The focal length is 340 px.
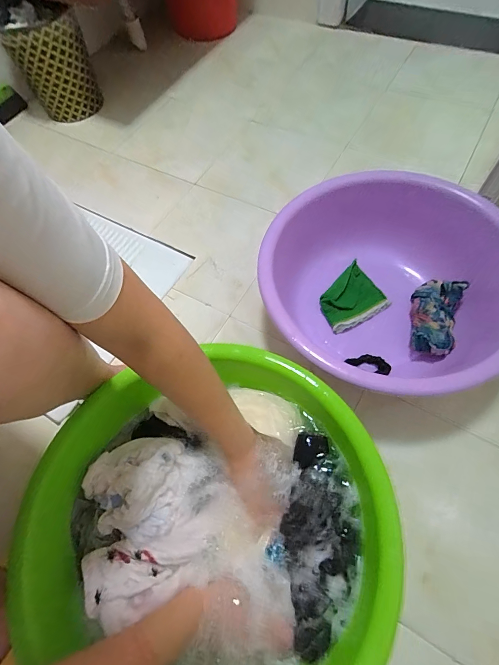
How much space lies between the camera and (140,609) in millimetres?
391

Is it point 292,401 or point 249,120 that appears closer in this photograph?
point 292,401

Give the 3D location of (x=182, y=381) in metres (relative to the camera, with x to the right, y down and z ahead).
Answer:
(-0.072, 0.052, 0.361)

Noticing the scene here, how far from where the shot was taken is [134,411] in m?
0.507

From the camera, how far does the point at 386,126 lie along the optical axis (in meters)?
0.958

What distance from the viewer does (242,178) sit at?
0.921 metres

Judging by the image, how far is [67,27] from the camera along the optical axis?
0.861 metres

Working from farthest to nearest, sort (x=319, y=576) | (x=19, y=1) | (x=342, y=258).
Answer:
(x=19, y=1), (x=342, y=258), (x=319, y=576)

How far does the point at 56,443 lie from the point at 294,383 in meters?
0.324

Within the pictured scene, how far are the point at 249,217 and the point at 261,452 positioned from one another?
0.570m

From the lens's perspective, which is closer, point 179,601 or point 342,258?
point 179,601

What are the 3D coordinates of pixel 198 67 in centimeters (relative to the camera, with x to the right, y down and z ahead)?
(-17.7, -92.5, 119.0)

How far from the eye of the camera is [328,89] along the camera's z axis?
1.008m

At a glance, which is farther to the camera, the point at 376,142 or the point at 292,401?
the point at 376,142

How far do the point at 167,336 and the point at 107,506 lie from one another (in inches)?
10.44

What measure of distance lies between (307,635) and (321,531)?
10.4cm

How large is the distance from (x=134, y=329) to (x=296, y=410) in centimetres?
28.1

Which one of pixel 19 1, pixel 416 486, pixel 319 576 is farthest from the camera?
pixel 19 1

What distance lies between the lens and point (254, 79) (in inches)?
41.56

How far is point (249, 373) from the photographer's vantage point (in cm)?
51.4

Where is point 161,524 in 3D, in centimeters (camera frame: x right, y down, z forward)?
(-11.9, 26.0, 46.1)

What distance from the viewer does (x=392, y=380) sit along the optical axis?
45.7 cm

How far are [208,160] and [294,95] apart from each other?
309mm
